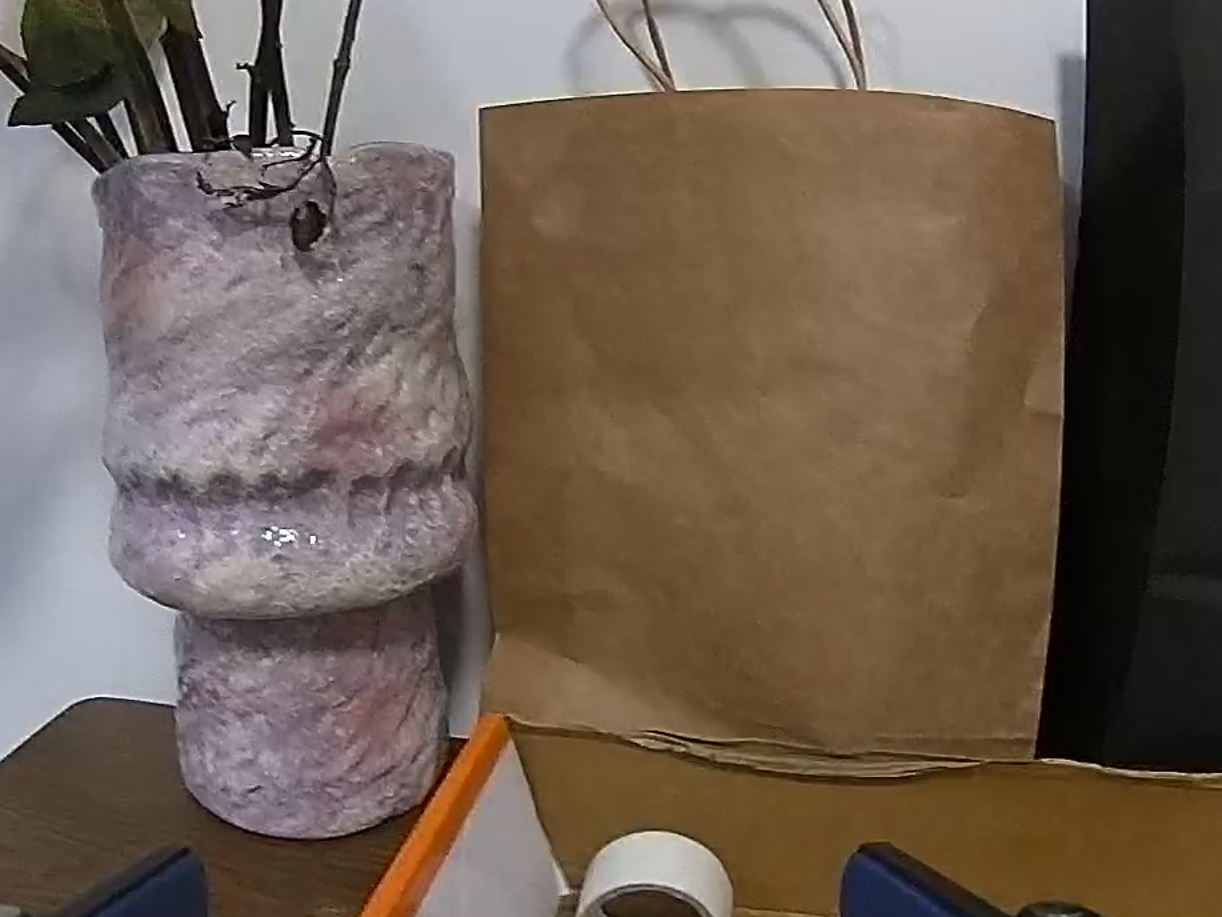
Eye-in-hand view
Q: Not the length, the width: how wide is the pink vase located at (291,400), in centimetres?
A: 12.1cm
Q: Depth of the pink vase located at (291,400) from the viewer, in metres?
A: 0.287m
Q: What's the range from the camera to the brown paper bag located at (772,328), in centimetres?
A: 30.9cm
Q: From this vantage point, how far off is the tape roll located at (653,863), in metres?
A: 0.272m
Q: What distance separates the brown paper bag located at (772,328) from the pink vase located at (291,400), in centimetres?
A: 15.4cm
